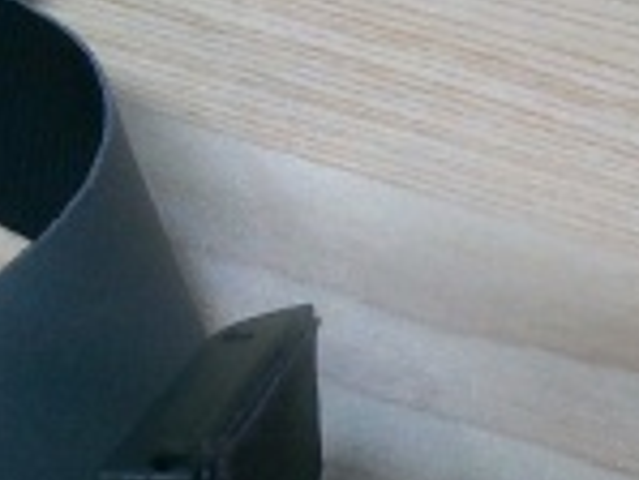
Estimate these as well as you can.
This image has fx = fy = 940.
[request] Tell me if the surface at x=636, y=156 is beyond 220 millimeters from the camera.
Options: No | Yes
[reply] No
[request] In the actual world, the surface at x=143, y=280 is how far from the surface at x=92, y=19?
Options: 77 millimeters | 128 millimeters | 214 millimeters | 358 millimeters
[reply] 77 millimeters
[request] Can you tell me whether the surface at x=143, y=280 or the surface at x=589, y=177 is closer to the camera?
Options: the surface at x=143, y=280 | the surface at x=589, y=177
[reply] the surface at x=143, y=280
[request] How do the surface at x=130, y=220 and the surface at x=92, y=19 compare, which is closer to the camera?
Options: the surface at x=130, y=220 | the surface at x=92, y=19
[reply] the surface at x=130, y=220
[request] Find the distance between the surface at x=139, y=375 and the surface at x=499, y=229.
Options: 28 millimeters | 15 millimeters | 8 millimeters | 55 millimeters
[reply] 55 millimeters
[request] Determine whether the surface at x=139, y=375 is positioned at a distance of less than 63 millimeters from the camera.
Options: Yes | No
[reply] No
